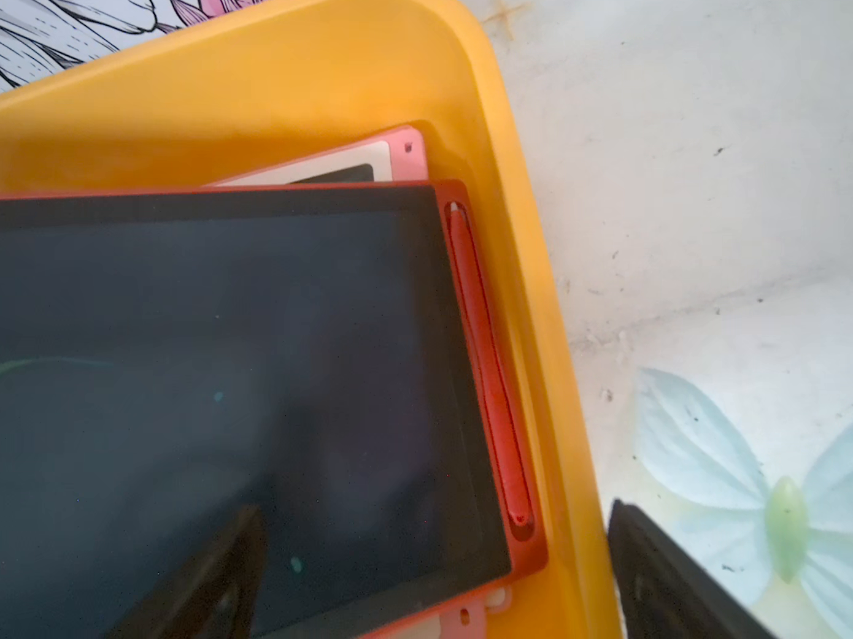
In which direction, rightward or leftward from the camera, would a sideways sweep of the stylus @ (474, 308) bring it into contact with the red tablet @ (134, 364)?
leftward
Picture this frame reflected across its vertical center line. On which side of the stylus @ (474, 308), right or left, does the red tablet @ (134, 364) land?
right
